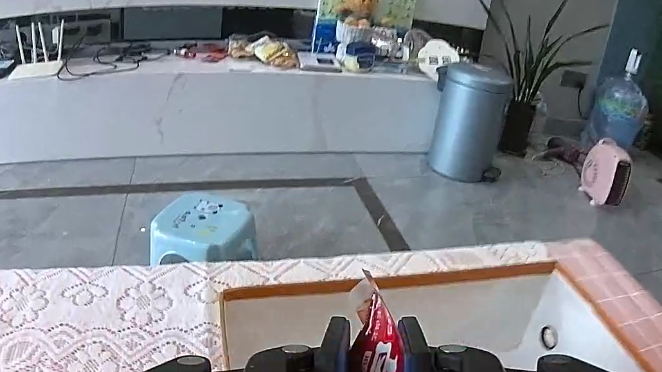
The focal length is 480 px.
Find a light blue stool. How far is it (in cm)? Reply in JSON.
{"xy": [200, 227], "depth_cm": 99.9}
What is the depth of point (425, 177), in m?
1.723
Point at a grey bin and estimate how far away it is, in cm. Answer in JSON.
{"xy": [478, 91], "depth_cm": 158.3}
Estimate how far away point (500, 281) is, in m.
0.399
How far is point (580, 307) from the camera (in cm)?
38.4
